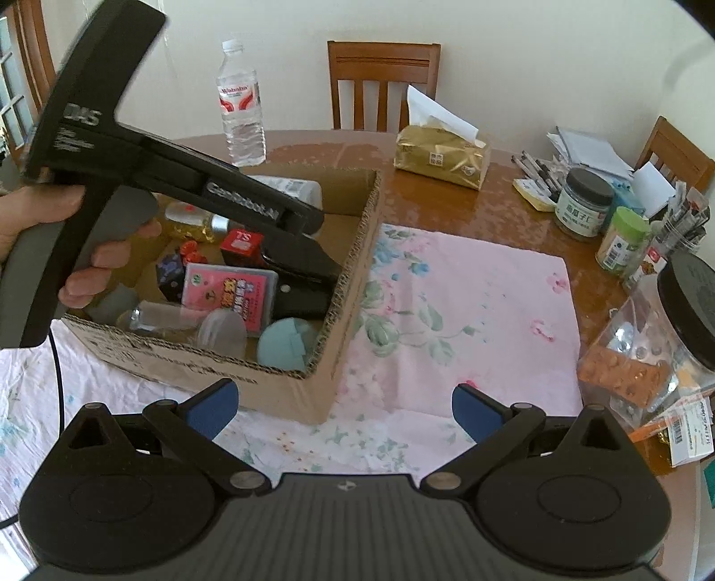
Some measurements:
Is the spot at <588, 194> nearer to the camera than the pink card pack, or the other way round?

The pink card pack.

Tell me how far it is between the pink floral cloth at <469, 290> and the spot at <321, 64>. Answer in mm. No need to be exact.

1141mm.

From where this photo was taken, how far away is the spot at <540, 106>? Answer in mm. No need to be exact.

912mm.

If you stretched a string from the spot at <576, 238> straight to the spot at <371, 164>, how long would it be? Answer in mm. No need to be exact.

325mm.

